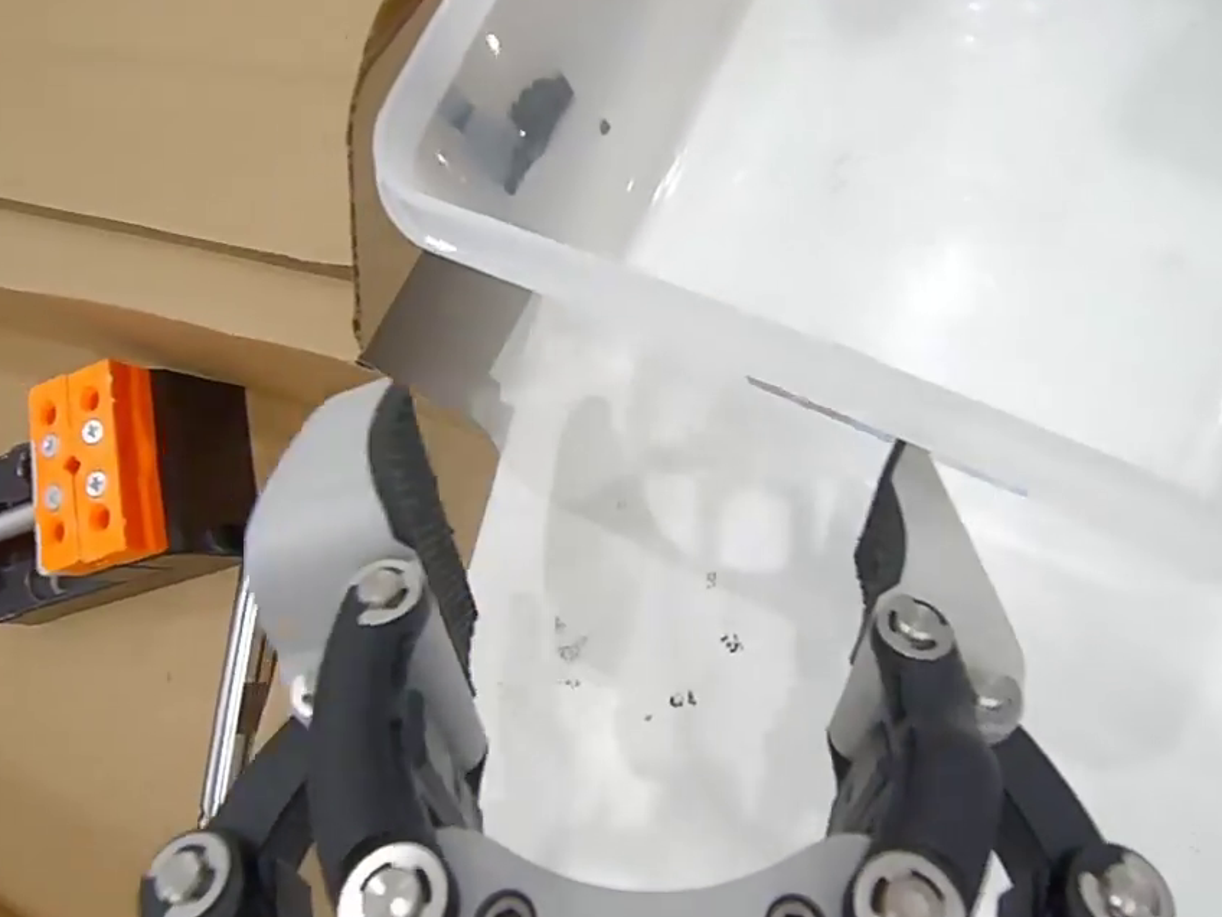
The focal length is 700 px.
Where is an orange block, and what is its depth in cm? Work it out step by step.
Location: (90, 423)
Edge pixels: (35, 473), (157, 460)
Size in the image = √((157 - 35)² + (473 - 460)²) = 123 px
Actual size ≈ 3.4 cm
Depth = focal length × actual size / size in the image = 700 × 3.4 / 123 = 19.3 cm
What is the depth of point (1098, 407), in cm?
17.9
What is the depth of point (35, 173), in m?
0.194
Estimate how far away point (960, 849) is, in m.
0.064
